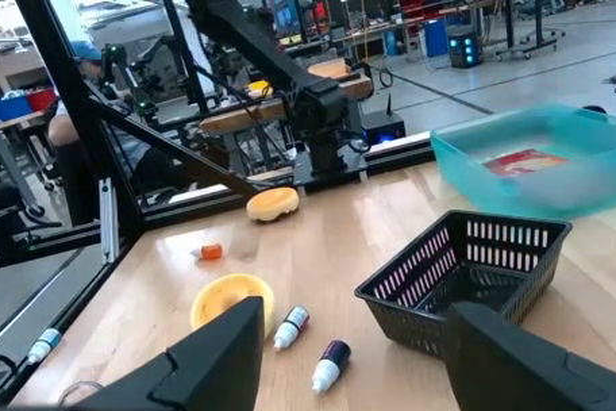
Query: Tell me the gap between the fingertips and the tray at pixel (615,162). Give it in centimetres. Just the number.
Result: 44.4
